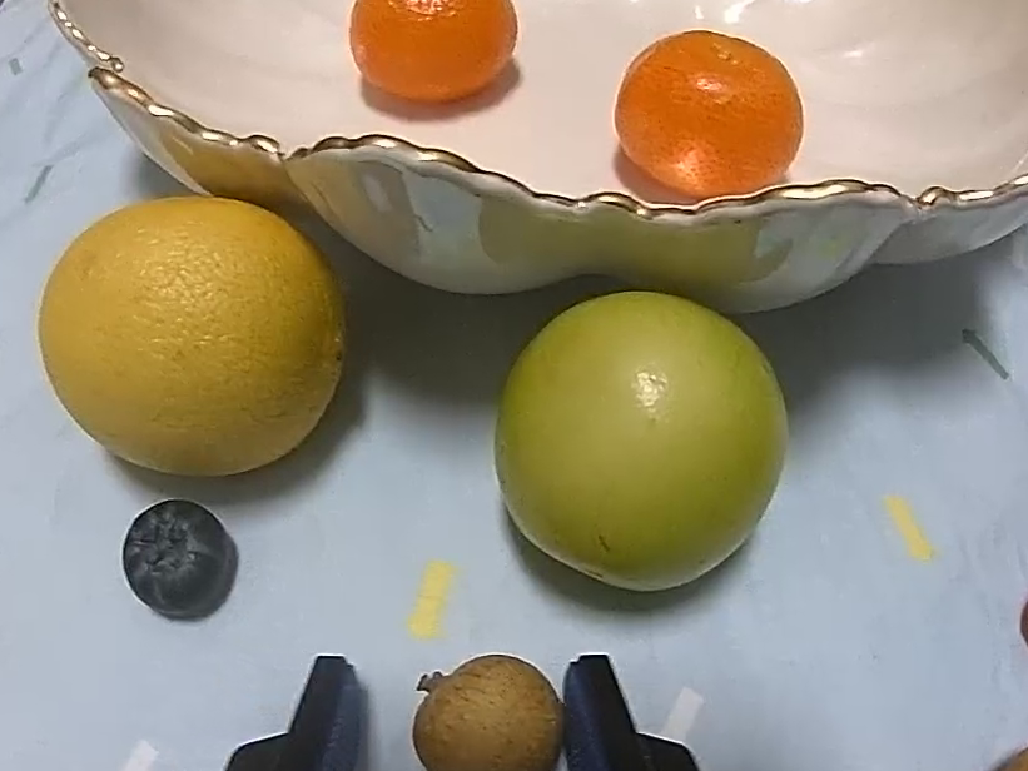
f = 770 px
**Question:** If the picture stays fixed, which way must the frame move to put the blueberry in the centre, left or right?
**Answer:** Left.

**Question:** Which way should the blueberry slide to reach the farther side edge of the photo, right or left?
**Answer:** Right.

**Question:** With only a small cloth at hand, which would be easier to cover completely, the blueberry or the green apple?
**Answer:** The blueberry.

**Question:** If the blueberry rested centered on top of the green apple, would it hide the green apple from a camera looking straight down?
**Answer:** No.

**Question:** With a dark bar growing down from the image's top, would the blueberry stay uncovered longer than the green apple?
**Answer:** Yes.

